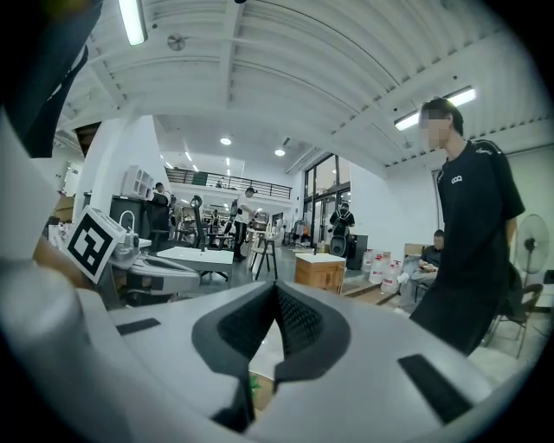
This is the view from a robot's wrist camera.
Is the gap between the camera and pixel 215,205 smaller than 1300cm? yes
